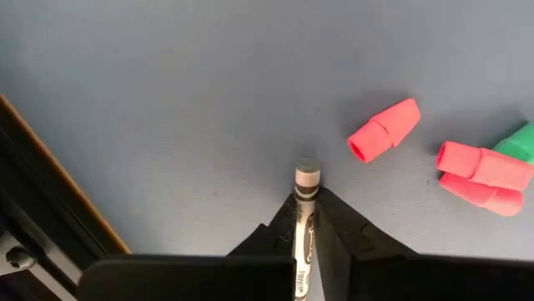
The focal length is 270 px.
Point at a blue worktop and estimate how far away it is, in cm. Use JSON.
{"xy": [183, 99], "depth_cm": 9.0}
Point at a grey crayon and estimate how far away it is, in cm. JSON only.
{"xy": [305, 219], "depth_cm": 8.9}
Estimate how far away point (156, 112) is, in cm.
9.3
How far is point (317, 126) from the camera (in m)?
0.09
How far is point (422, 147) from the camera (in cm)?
9.6
